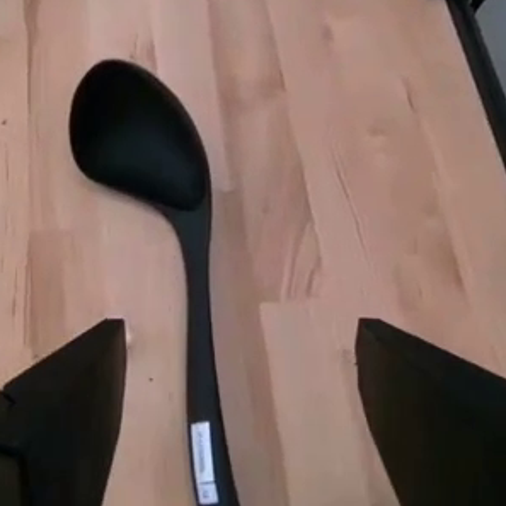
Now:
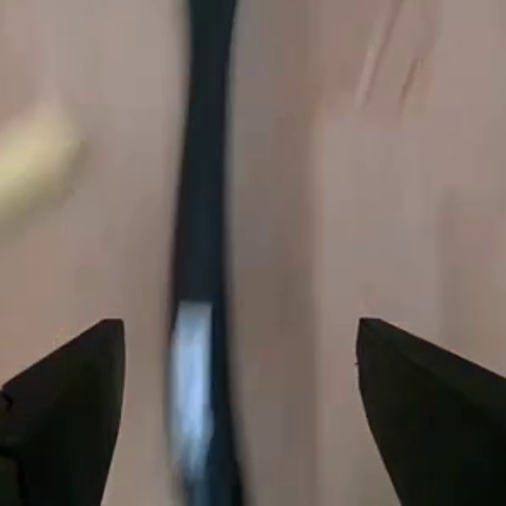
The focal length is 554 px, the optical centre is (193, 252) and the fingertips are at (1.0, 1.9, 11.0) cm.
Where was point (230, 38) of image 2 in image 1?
[208, 256]
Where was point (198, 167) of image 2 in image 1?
[198, 316]
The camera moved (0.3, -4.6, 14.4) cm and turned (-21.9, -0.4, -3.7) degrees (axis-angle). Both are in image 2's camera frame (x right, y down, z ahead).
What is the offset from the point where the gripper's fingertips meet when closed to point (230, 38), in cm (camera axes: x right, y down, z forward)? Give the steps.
Same point in image 1: (208, 256)
Lens distortion: too large to triangulate
Depth ≈ 18.0 cm
Right of the camera = (x − centre x) × depth ÷ focal length = (230 − 193) × 18.0 ÷ 554 = 1.2 cm
Down from the camera = (y − centre y) × depth ÷ focal length = (38 − 252) × 18.0 ÷ 554 = -7.0 cm
From the fingertips = (right, down, depth) − fingertips = (1.2, -7.0, 18.0) − (1.0, 1.9, 11.0) = (0.2, -8.9, 7.0) cm
Would closing now pinch that exact spot? no
